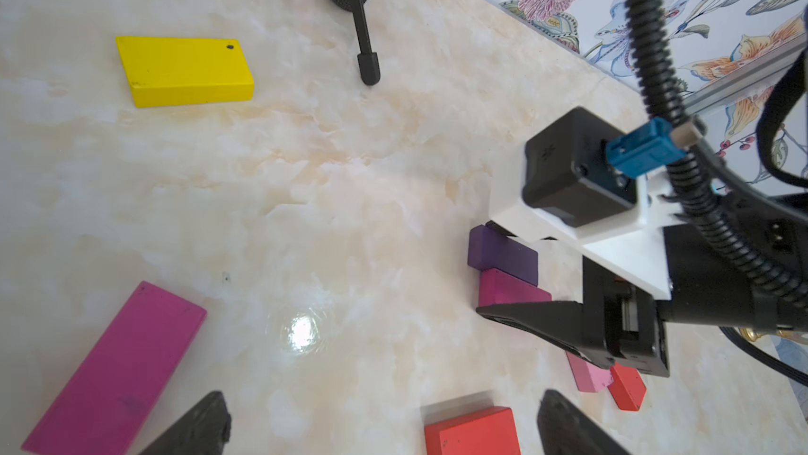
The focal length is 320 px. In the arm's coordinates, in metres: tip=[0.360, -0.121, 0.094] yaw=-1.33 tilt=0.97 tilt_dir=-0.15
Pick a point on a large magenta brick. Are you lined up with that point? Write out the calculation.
Large magenta brick: at (117, 377)
Spot straight below the gripper: (306, 394)
Offset right in the picture ≈ -0.078 m
Offset up in the picture ≈ 0.008 m
Picture right, in the arm's axes = (cos(yaw), sin(yaw)) = (cos(-1.33), sin(-1.33)) = (0.238, -0.971)
Picture up, in the arm's axes = (-sin(yaw), cos(yaw)) = (0.971, 0.238)
Move = offset right * picture right + offset up * picture up = -0.078 * (0.238, -0.971) + 0.008 * (0.971, 0.238) = (-0.011, 0.078) m
Goal = tip + move = (0.360, -0.121) + (-0.011, 0.078) = (0.349, -0.043) m
Length of the move = sqrt((-0.011)^2 + 0.078^2) = 0.079 m
Lined up (within 0.02 m)? 0.079 >= 0.02, so no
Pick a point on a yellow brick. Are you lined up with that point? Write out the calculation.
Yellow brick: at (183, 70)
Spot straight below the gripper: (306, 394)
Offset right in the picture ≈ -0.085 m
Offset up in the picture ≈ 0.148 m
Picture right, in the arm's axes = (cos(yaw), sin(yaw)) = (cos(-1.33), sin(-1.33)) = (0.238, -0.971)
Picture up, in the arm's axes = (-sin(yaw), cos(yaw)) = (0.971, 0.238)
Move = offset right * picture right + offset up * picture up = -0.085 * (0.238, -0.971) + 0.148 * (0.971, 0.238) = (0.123, 0.118) m
Goal = tip + move = (0.360, -0.121) + (0.123, 0.118) = (0.483, -0.003) m
Length of the move = sqrt(0.123^2 + 0.118^2) = 0.170 m
Lined up (within 0.02 m)? 0.170 >= 0.02, so no
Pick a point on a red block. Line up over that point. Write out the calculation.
Red block: at (473, 447)
Spot straight below the gripper: (306, 394)
Offset right in the picture ≈ 0.095 m
Offset up in the picture ≈ -0.027 m
Picture right, in the arm's axes = (cos(yaw), sin(yaw)) = (cos(-1.33), sin(-1.33)) = (0.238, -0.971)
Picture up, in the arm's axes = (-sin(yaw), cos(yaw)) = (0.971, 0.238)
Move = offset right * picture right + offset up * picture up = 0.095 * (0.238, -0.971) + (-0.027) * (0.971, 0.238) = (-0.004, -0.099) m
Goal = tip + move = (0.360, -0.121) + (-0.004, -0.099) = (0.356, -0.220) m
Length of the move = sqrt((-0.004)^2 + (-0.099)^2) = 0.099 m
Already lined up (within 0.02 m)? 0.099 >= 0.02, so no
